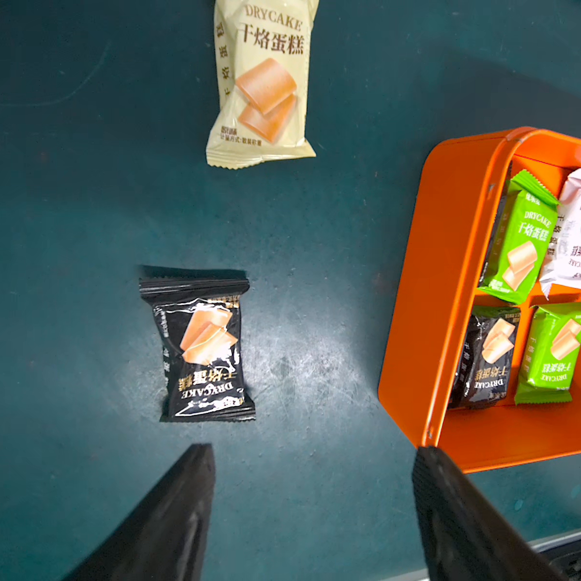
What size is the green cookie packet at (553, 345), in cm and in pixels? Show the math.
Actual size: about 7.9 cm
Edges: (541, 403), (563, 303)
Size in pixels = sqrt((563 - 541)^2 + (403 - 303)^2) = 102 px
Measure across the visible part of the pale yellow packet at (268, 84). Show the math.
Actual size: about 4.1 cm
Edges: (218, 83), (307, 85)
Size in pixels = sqrt((307 - 218)^2 + (85 - 83)^2) = 89 px
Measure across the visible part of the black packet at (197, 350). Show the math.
Actual size: about 7.5 cm
Edges: (194, 278), (200, 420)
Size in pixels = sqrt((200 - 194)^2 + (420 - 278)^2) = 142 px
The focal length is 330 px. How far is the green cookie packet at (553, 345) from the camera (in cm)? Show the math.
Distance = focal length * actual size / size in pixels = 330 * 7.9 / 102 = 25.6 cm
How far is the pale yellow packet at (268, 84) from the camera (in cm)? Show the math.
Distance = focal length * actual size / size in pixels = 330 * 4.1 / 89 = 15.2 cm
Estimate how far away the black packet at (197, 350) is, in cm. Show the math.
Distance = focal length * actual size / size in pixels = 330 * 7.5 / 142 = 17.4 cm
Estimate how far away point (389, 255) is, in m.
0.208
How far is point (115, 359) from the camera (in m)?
0.171
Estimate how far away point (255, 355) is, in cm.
19.6
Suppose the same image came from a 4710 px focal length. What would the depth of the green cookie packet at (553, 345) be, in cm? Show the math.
Distance = focal length * actual size / size in pixels = 4710 * 7.9 / 102 = 364.8 cm
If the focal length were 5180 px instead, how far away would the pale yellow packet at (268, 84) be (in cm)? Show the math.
Distance = focal length * actual size / size in pixels = 5180 * 4.1 / 89 = 238.6 cm
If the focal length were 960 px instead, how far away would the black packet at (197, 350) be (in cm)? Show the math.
Distance = focal length * actual size / size in pixels = 960 * 7.5 / 142 = 50.7 cm
